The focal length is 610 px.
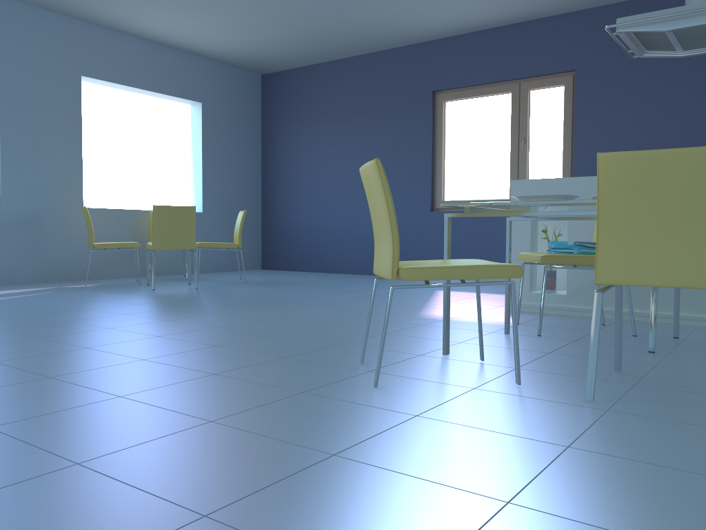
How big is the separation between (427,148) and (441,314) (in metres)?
3.26

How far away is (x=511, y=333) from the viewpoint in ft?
9.60

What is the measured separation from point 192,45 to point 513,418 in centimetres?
617

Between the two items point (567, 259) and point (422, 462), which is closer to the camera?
point (422, 462)

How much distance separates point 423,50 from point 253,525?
6171 mm

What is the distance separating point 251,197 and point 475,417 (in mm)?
6529

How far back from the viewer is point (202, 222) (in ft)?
23.5

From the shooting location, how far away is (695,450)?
134 cm

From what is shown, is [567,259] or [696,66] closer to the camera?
[567,259]

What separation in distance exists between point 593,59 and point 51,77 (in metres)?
4.95

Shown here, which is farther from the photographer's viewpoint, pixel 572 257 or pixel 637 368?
pixel 572 257

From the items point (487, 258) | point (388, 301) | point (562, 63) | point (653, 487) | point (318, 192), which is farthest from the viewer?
point (318, 192)

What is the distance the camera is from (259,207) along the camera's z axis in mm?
7905

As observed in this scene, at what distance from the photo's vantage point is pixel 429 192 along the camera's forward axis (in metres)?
6.49

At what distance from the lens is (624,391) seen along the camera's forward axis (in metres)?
1.85

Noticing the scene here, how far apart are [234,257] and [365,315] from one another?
14.3 ft

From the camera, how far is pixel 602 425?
152 centimetres

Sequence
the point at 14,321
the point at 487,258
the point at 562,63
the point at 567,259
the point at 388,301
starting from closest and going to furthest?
the point at 388,301 → the point at 567,259 → the point at 14,321 → the point at 562,63 → the point at 487,258

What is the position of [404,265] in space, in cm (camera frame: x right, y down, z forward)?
(16, 0, 196)

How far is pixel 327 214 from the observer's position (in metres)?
7.30

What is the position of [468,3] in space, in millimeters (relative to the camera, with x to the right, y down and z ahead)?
(1014, -2297, 5368)

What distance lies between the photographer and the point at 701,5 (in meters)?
3.09

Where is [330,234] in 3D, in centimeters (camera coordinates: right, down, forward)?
(-27, -36, 729)
